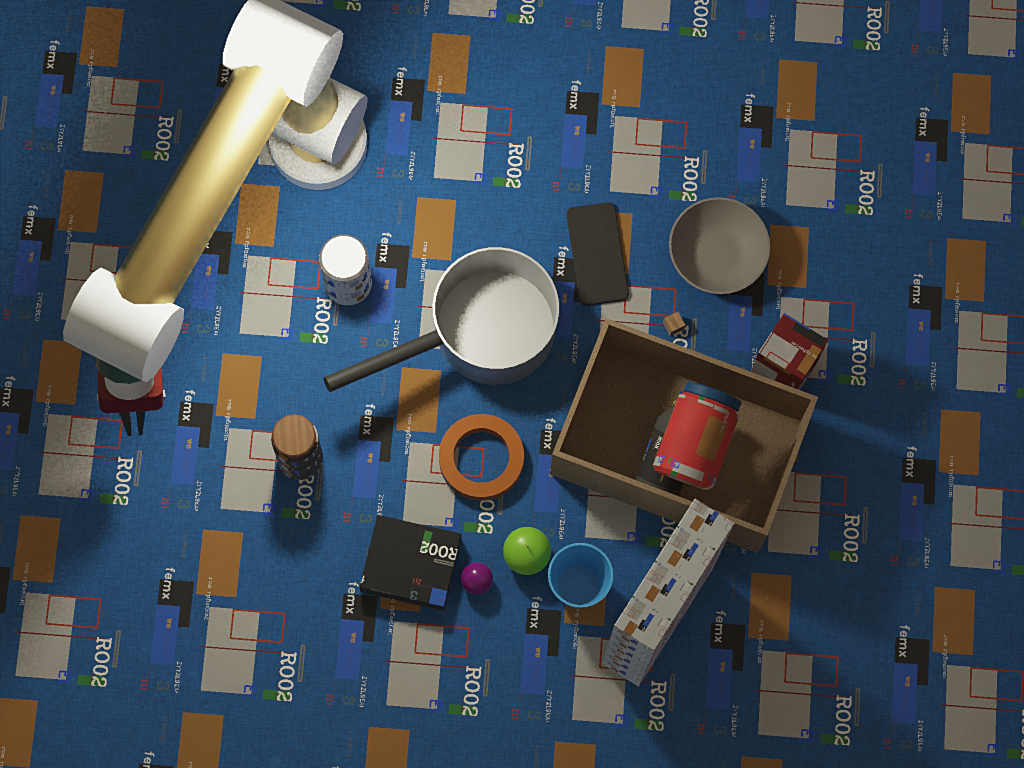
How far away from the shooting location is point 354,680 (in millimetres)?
3383

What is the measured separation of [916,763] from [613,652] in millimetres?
446

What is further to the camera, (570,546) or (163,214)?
(570,546)

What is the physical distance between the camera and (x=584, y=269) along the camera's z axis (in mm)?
3523

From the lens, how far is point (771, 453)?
3466 mm

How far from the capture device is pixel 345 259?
340.4cm

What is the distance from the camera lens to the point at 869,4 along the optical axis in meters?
3.638

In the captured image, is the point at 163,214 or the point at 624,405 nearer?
the point at 163,214

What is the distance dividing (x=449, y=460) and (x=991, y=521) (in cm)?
73.9

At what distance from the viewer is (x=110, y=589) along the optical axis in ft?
11.189

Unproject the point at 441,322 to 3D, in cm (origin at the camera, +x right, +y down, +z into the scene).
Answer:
(-9.7, -8.5, 350.6)

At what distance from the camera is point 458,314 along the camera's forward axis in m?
3.509

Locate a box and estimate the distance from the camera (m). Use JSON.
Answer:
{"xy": [410, 562], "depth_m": 3.390}

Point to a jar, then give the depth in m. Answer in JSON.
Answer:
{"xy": [697, 436], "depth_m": 3.297}

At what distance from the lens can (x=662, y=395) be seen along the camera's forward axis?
3.484 meters

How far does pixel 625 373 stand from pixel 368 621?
1.603 ft

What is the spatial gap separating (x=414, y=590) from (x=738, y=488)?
462 mm

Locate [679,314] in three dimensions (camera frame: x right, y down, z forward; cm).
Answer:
(23.0, -9.5, 349.4)
